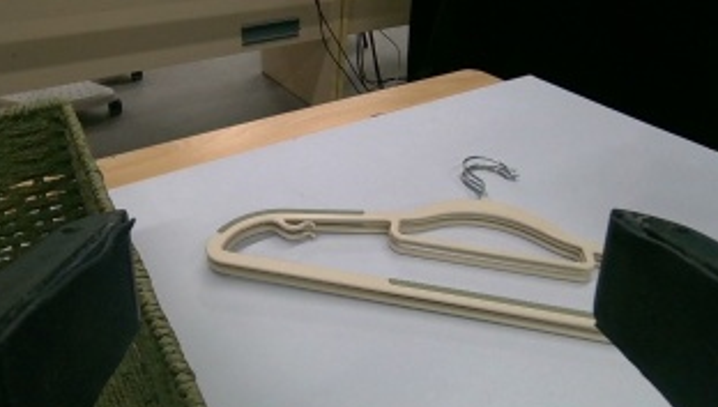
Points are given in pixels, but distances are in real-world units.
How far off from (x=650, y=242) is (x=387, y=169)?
42.0 cm

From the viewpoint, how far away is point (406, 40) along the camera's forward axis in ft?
6.905

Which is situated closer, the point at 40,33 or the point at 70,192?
the point at 70,192

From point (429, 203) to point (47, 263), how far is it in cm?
40.8

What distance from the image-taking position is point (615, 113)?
25.71 inches

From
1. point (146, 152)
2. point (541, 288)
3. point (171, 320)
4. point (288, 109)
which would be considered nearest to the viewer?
point (171, 320)

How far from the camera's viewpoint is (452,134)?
0.575 meters

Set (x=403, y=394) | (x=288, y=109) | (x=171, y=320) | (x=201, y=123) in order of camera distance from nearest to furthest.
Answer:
(x=403, y=394) < (x=171, y=320) < (x=201, y=123) < (x=288, y=109)

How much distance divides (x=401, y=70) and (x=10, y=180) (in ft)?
6.235

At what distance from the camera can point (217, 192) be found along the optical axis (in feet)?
1.468

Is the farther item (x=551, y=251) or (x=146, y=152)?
(x=146, y=152)

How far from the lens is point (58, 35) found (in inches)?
49.10

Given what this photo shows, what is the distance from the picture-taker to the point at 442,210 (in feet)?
1.447

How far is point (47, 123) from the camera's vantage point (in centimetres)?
31.1

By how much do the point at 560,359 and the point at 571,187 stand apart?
22.2 cm

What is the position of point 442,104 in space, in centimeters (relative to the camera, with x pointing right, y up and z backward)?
(10.4, 12.5, -63.9)

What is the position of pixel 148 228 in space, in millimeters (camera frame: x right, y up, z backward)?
(-173, -21, -397)

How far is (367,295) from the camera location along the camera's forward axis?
35.6 centimetres

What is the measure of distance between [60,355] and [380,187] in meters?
0.417

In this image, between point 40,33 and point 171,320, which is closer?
point 171,320

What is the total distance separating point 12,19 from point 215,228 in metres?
1.171

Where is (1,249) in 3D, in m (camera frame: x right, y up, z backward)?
(-0.254, -0.033, -0.332)

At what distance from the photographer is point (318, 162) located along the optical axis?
1.653 feet
